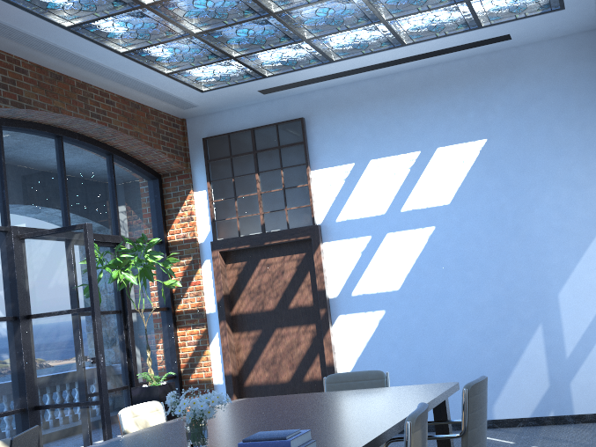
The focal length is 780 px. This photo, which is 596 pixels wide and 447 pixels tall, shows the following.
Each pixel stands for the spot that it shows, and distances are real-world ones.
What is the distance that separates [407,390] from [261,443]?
7.95ft

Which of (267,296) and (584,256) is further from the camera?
(267,296)

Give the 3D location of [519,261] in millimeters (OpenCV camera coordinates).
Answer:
(2343, 404, 8152)

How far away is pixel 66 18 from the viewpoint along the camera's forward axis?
6470 millimetres

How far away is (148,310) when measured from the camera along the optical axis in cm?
915

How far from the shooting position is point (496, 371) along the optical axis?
815 cm

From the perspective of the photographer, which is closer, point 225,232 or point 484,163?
point 484,163

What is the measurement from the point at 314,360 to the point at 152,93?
350cm

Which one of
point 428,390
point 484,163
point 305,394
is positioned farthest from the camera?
point 484,163

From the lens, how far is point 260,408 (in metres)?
5.36

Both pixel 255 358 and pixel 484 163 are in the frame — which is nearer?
pixel 484 163

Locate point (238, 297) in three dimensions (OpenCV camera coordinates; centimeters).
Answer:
(-72, 90, 942)

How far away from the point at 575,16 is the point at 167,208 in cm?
515

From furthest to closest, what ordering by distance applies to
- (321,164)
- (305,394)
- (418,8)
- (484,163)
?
(321,164) > (484,163) > (418,8) > (305,394)

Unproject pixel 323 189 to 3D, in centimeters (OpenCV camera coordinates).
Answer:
(30, -39, 904)

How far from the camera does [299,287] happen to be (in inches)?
360

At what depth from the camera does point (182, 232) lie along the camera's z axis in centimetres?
964

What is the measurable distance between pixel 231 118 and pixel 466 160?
2.91 meters

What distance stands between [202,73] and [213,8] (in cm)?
166

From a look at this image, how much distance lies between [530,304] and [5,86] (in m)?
5.49

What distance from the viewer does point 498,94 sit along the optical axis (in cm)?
836

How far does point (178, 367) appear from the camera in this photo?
31.1ft

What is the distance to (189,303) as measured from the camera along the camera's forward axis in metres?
9.54
